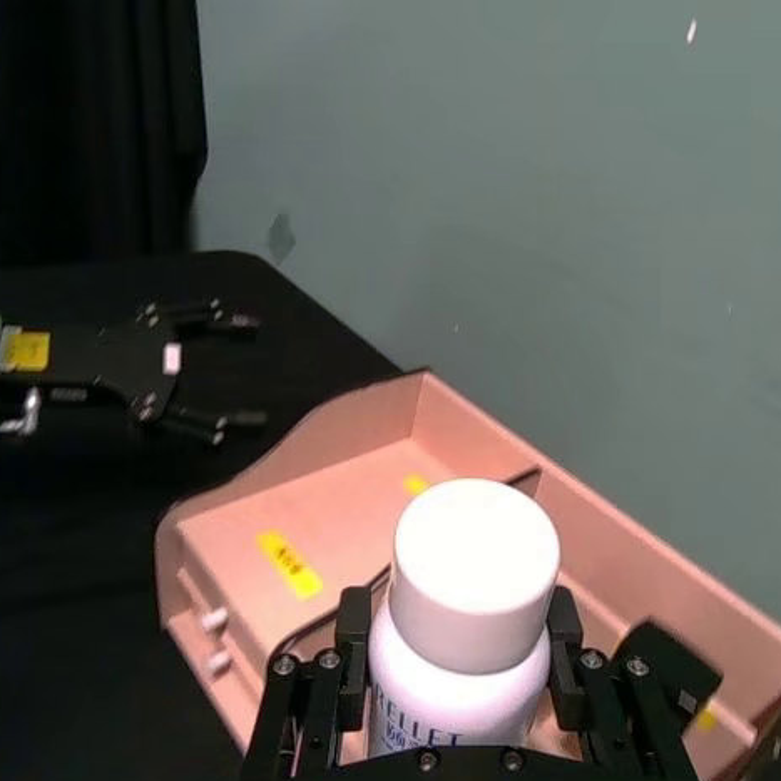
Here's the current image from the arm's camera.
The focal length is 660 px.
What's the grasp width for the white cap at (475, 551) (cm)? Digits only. 3
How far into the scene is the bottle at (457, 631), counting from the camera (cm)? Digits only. 12
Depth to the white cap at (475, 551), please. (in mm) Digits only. 132
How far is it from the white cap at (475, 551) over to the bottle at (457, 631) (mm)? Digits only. 16
